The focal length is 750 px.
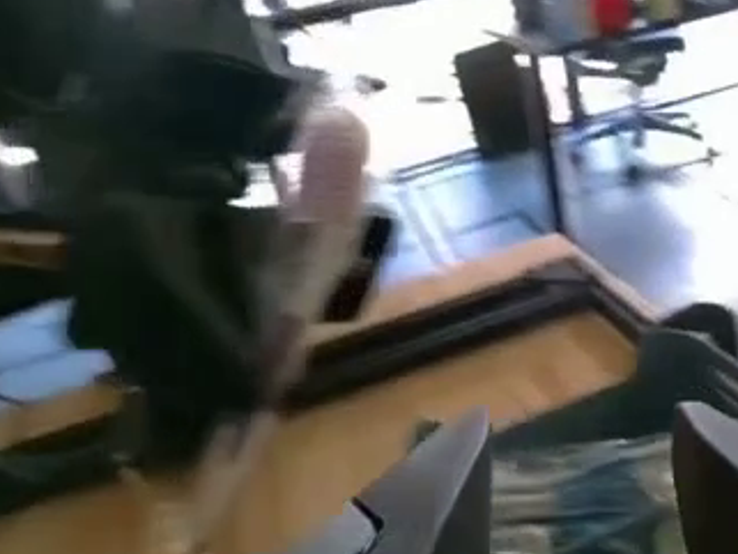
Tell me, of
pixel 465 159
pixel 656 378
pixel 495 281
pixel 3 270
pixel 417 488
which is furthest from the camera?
pixel 465 159

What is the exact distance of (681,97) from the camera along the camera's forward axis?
12.147 ft

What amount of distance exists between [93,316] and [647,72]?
3192 mm

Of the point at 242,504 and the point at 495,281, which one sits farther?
the point at 495,281

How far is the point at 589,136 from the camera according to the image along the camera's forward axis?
354.9 centimetres

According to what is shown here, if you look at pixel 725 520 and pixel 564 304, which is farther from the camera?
pixel 564 304

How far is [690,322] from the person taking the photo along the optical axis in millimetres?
555

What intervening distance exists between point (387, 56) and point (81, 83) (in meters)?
3.535

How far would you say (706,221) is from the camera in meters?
2.671

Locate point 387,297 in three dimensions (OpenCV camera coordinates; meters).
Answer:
(0.022, 0.021, 0.780)

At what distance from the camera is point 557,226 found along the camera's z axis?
9.271 ft

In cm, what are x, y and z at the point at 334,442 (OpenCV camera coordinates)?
(-2.5, 13.1, 60.1)

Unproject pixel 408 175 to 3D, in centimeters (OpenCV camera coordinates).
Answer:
(21.7, -52.1, 389.7)

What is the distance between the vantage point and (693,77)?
3.646m

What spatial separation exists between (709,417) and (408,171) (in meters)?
3.865

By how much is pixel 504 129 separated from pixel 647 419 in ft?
10.931

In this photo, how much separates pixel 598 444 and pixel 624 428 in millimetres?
52

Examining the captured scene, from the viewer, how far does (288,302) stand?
0.219 m

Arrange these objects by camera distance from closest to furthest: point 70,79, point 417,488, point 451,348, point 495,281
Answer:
point 417,488
point 70,79
point 451,348
point 495,281

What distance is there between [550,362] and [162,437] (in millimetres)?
323

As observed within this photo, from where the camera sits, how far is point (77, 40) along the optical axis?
0.307 m

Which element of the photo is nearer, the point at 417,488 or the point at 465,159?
the point at 417,488

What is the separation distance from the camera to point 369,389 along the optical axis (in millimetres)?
655
